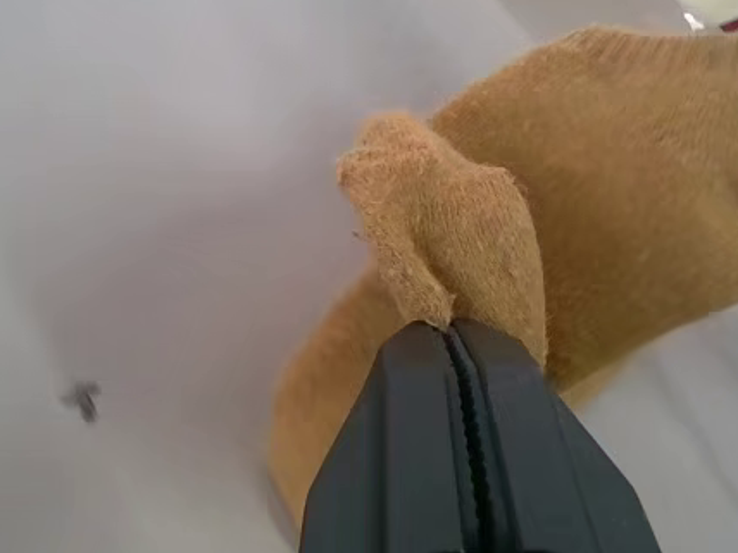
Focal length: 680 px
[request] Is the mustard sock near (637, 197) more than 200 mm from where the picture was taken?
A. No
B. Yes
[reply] A
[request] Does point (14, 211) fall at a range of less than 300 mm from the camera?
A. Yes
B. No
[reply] A
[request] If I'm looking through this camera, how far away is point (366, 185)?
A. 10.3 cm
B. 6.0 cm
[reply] A
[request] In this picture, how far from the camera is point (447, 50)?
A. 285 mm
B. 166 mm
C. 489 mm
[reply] A
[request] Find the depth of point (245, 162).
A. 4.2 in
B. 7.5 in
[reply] B
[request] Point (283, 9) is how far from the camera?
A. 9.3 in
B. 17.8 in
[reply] A
